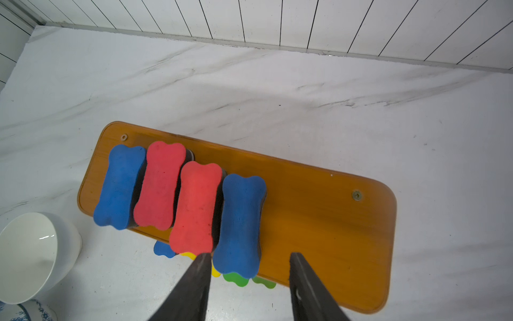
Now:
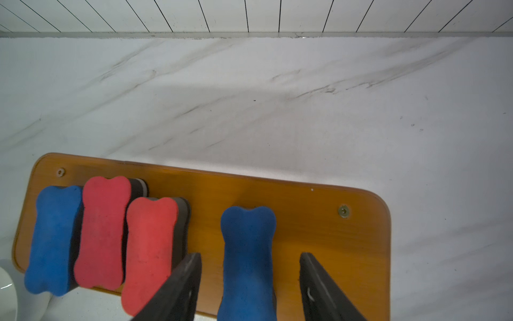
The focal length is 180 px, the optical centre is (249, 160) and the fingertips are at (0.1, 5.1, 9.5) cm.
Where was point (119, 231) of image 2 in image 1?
[173, 185]
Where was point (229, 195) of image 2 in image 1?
[260, 172]
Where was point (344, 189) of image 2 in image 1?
[359, 177]
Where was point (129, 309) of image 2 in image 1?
[174, 246]
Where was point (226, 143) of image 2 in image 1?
[251, 140]
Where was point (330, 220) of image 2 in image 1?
[344, 201]
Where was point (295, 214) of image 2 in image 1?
[315, 194]
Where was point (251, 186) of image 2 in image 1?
[280, 166]
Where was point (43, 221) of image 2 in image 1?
[113, 170]
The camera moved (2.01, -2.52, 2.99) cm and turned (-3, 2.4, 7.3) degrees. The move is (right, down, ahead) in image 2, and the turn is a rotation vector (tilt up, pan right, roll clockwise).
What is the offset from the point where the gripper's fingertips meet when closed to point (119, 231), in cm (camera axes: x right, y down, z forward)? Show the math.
In image 1: (173, 185)
Lens distortion: small
Corrected for the turn = (173, 185) rotated by (3, -2.4, -7.3) degrees = (168, 186)
Parallax in x = 168 - 119 = 49 px
Pixels from centre = 168 - 249 = -81 px
Depth = (focal length * move right - pixels from centre * move ahead) / parallax = (180 * 2.01 - (-81) * 2.99) / 49 = (361.8 - (-242.19)) / 49 = 603.99 / 49 = 12.3 cm
Right of the camera ≈ -8.9 cm
Down from the camera ≈ 4.5 cm
From the fingertips = (right, down, depth) - fingertips = (-8.9, 4.5, 12.3) - (0.1, 5.1, 9.5) = (-9.0, -0.6, 2.8) cm
Would the fingertips close on that exact spot? no
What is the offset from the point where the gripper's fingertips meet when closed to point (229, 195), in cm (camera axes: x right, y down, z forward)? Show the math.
In image 1: (260, 172)
Lens distortion: small
Corrected for the turn = (260, 172) rotated by (3, -2.4, -7.3) degrees = (253, 162)
Parallax in y = 162 - 195 = -33 px
Pixels from centre = 162 - 160 = 2 px
Depth = (focal length * move down - pixels from centre * move ahead) / parallax = (180 * (-2.52) - 2 * 2.99) / (-33) = (-453.6 - 5.98) / (-33) = -459.58 / (-33) = 13.9 cm
Right of the camera ≈ -1.5 cm
Down from the camera ≈ 2.5 cm
From the fingertips = (right, down, depth) - fingertips = (-1.5, 2.5, 13.9) - (0.1, 5.1, 9.5) = (-1.6, -2.6, 4.4) cm
Would the fingertips close on that exact spot? no
